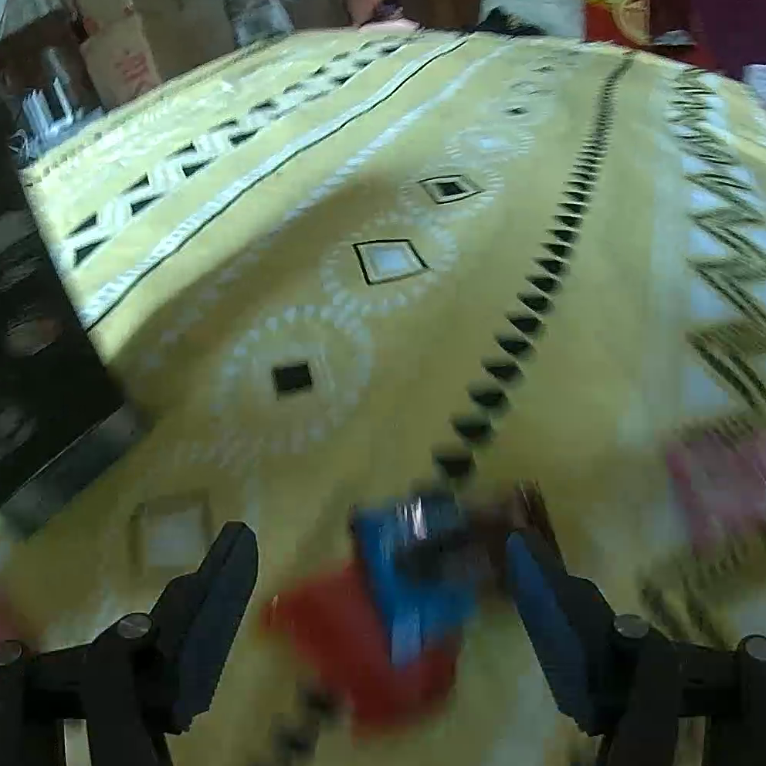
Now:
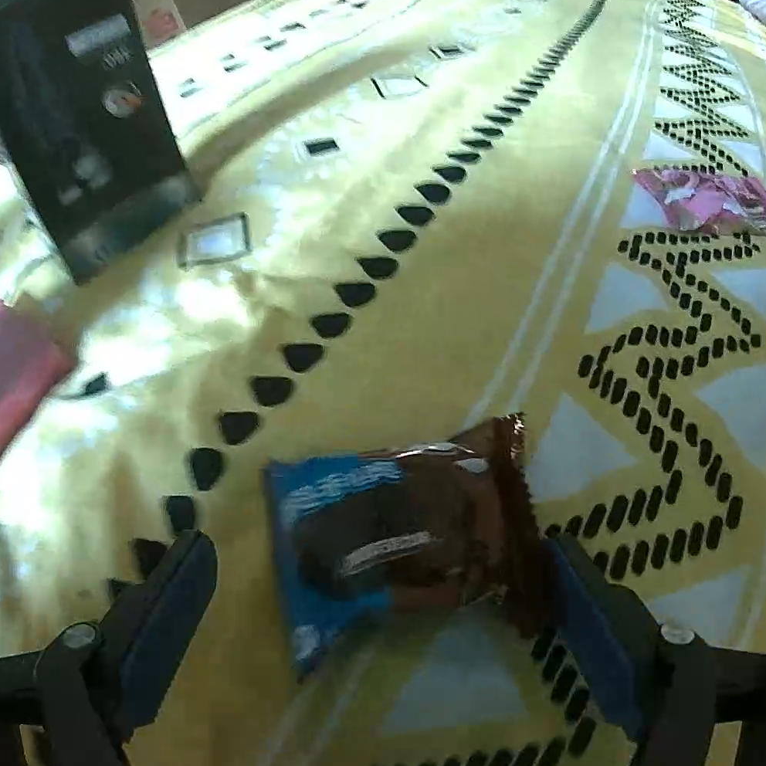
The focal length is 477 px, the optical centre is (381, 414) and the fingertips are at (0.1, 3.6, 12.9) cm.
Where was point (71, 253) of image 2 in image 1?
[7, 512]
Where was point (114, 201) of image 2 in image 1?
[48, 456]
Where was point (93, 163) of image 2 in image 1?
[13, 417]
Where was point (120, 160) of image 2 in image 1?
[45, 406]
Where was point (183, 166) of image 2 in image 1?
[124, 395]
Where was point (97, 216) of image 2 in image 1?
[30, 474]
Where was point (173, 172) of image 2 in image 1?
[113, 409]
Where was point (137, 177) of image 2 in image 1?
[71, 424]
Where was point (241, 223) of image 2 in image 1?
[201, 514]
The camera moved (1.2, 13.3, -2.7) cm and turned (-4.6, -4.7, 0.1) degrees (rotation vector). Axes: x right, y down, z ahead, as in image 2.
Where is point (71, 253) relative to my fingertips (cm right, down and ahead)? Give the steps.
Same point in image 1: (7, 512)
Lens distortion: too large to triangulate
Estimated depth ≈ 23.9 cm
Right of the camera ≈ -19.3 cm
Down from the camera ≈ -10.0 cm
From the fingertips = (right, down, depth) - fingertips = (-19.3, -10.0, 23.9) - (0.1, 3.6, 12.9) = (-19.4, -13.6, 11.0) cm
Between the fingers? no
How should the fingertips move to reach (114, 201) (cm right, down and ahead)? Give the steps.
Same point in image 1: (48, 456)
Lens distortion: too large to triangulate
Estimated depth ≈ 24.0 cm
Right of the camera ≈ -16.5 cm
Down from the camera ≈ -13.1 cm
From the fingertips = (right, down, depth) - fingertips = (-16.5, -13.1, 24.0) - (0.1, 3.6, 12.9) = (-16.6, -16.7, 11.1) cm
Between the fingers? no
